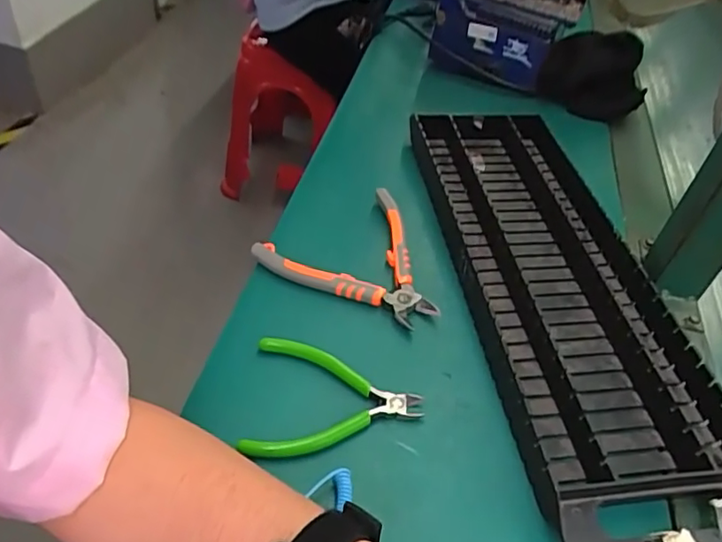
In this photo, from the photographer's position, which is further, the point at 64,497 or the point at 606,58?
the point at 606,58

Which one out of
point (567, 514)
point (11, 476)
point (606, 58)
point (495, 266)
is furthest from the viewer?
point (606, 58)

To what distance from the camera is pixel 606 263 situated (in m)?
0.492

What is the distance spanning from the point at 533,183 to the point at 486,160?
0.066 metres

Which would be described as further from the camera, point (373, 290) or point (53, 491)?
point (373, 290)

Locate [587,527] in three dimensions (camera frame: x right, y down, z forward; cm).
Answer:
(12.4, 14.1, 32.2)

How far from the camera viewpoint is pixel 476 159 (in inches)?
23.26

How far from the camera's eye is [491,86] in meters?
0.708

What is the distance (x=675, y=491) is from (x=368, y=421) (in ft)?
0.600

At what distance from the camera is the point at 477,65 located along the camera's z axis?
0.702 m

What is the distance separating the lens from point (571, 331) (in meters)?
0.438

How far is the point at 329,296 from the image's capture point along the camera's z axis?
0.458 meters

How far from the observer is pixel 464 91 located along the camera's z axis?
0.717m

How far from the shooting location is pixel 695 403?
15.63 inches

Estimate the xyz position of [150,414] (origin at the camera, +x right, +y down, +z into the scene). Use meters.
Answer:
(-0.112, 0.077, 0.312)

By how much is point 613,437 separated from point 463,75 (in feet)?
1.582

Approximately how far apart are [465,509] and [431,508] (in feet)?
0.066

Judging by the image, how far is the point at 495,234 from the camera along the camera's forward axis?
0.494m

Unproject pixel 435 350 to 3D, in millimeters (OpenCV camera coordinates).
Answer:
(55, 59, 432)

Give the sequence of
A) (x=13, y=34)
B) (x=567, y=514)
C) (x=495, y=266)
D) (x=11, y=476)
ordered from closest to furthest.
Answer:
(x=11, y=476)
(x=567, y=514)
(x=495, y=266)
(x=13, y=34)

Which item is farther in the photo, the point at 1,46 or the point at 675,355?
the point at 1,46

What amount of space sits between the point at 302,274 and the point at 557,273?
8.25 inches

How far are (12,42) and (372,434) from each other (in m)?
1.957
